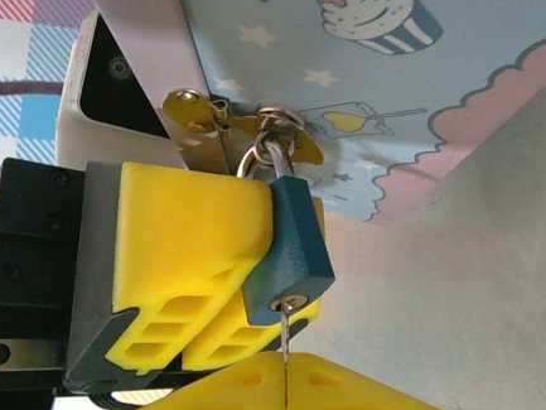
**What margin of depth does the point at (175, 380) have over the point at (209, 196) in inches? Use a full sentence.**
From the viewpoint, the point at (175, 380) is farther than the point at (209, 196) by approximately 2 in.

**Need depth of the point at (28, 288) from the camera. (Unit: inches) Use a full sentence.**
The estimated depth of the point at (28, 288) from the camera is 6 in.

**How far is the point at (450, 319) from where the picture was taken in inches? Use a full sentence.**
In camera coordinates, the point at (450, 319) has a depth of 8 in.

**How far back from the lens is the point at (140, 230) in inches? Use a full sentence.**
The point at (140, 230) lies at roughly 4 in from the camera.

